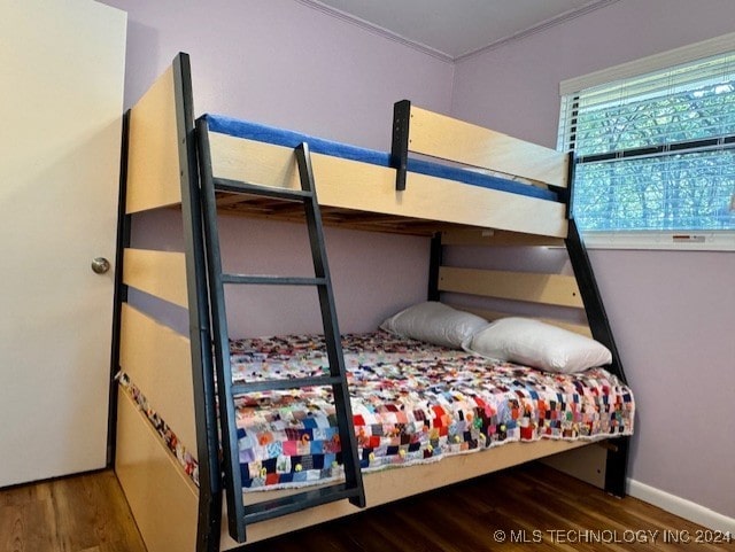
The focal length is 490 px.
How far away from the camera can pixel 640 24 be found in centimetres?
240

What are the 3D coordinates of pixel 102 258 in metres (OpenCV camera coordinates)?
(-1.17, -0.08, 2.17)

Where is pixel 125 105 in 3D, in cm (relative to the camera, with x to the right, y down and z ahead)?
(-113, -80, 230)

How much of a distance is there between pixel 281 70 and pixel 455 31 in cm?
111

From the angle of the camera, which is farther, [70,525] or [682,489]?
[682,489]

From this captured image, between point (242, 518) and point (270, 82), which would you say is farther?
point (270, 82)

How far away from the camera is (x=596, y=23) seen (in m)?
2.58

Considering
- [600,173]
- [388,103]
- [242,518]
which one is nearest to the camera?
[242,518]

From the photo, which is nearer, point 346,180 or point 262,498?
point 262,498

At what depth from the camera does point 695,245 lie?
2.13m

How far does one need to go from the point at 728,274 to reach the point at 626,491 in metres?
1.11

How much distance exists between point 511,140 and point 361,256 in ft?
3.96

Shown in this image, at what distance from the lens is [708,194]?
7.03 feet

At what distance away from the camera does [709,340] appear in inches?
82.4

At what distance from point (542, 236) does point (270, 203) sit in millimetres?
1433

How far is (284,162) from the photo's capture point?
154cm

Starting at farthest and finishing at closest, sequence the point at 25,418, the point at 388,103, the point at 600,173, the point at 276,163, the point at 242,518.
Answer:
1. the point at 388,103
2. the point at 600,173
3. the point at 25,418
4. the point at 276,163
5. the point at 242,518

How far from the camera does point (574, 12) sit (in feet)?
8.73

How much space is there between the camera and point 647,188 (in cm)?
236

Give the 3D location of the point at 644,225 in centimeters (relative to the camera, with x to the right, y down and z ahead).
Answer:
(132, -24, 234)

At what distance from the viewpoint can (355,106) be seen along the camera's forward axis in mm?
2977

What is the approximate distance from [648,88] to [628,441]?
1.69m

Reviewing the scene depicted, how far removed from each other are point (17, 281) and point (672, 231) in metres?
2.83
